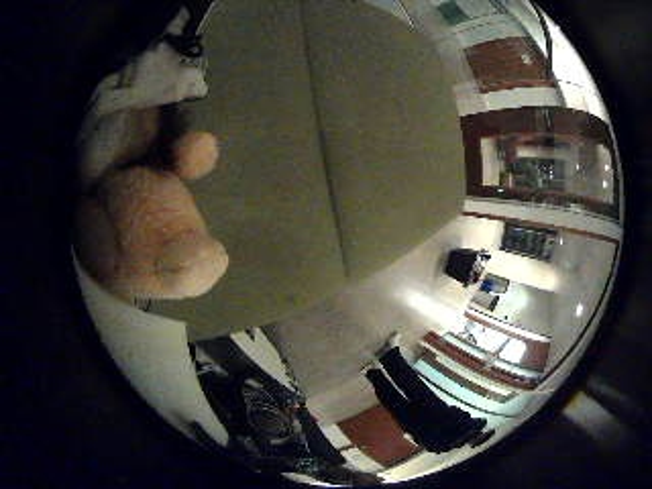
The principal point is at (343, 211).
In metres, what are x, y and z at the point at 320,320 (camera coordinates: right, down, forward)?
(-0.151, 0.694, 0.788)

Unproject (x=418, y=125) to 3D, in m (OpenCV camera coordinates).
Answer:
(0.173, -0.193, 0.317)

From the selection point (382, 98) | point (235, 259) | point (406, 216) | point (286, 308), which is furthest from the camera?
point (406, 216)

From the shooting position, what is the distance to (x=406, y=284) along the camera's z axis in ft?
3.70

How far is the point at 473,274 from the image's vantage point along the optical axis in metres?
1.18

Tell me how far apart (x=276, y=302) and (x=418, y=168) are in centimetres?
38.4

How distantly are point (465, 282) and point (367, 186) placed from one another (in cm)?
169.7

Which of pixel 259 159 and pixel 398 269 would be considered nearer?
pixel 259 159

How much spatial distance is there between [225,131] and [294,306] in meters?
0.27

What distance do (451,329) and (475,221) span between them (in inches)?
100.09

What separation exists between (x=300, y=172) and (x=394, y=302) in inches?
51.13

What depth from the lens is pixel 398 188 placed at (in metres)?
0.30

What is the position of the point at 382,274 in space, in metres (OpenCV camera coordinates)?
(0.246, 0.458, 0.976)

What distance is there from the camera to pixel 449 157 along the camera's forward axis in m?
0.41

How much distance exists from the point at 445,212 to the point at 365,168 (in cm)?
33.2

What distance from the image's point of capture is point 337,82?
208 millimetres

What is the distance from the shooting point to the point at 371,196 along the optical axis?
0.871ft

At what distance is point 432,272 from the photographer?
4.364 ft

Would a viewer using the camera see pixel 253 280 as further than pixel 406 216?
No

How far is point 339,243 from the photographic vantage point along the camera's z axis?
0.24 m

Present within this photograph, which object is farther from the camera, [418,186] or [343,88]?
[418,186]

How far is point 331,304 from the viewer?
810 millimetres

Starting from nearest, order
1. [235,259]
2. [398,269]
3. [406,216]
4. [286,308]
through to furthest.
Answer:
[235,259]
[286,308]
[406,216]
[398,269]
